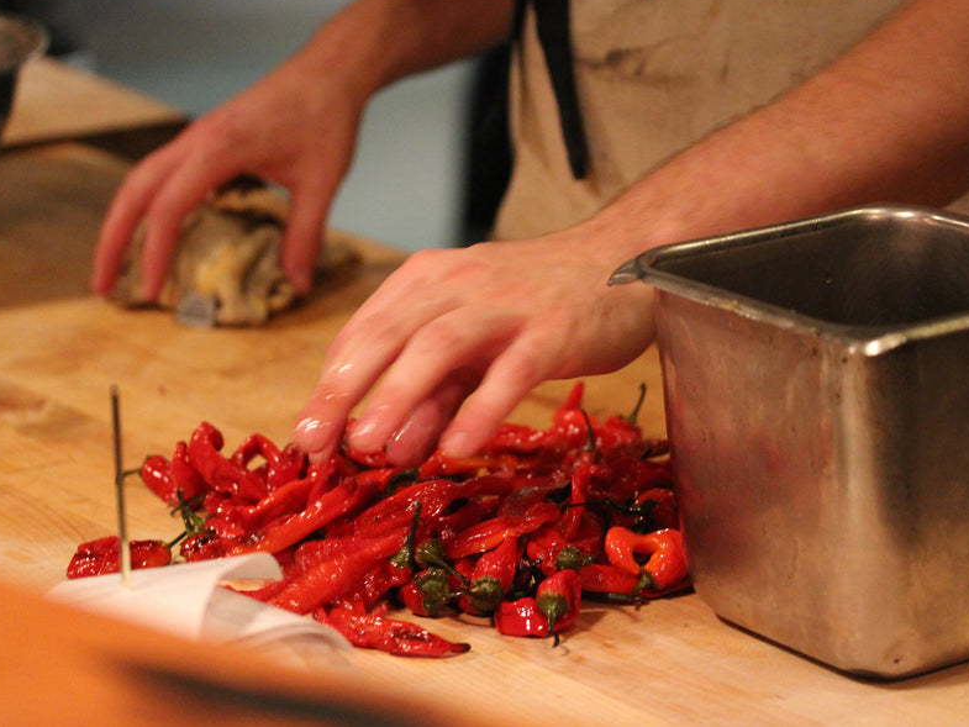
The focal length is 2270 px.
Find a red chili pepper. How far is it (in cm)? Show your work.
Pixel: (388, 633)
Edge pixels: (316, 615), (468, 651)
Size in pixels = sqrt((468 - 316)**2 + (651 - 615)**2) = 156 px
True size ~ 7.5 cm
Distance from the camera = focal length * true size / size in pixels = 2270 * 7.5 / 156 = 109.1 cm
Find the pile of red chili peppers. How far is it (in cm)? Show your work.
Pixel: (431, 530)
Edge pixels: (82, 546), (679, 530)
Size in pixels = sqrt((679 - 82)**2 + (546 - 530)**2) = 597 px
True size ~ 30.7 cm
Distance from the camera = focal length * true size / size in pixels = 2270 * 30.7 / 597 = 116.7 cm
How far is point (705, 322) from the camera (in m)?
1.045
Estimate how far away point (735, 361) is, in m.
1.037
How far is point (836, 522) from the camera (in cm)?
101.4
